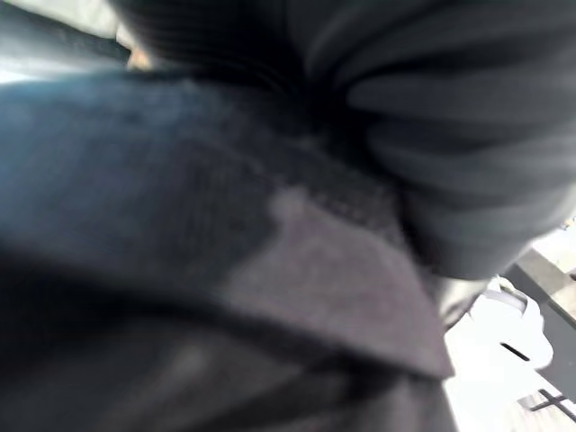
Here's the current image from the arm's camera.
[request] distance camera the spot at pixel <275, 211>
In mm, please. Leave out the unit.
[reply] 93
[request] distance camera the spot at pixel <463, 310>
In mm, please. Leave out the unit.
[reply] 106
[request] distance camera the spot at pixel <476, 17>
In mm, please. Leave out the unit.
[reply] 49
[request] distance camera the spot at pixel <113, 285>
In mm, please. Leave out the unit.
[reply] 65
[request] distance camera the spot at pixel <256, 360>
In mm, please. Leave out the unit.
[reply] 67
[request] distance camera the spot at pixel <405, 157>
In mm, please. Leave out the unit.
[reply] 82
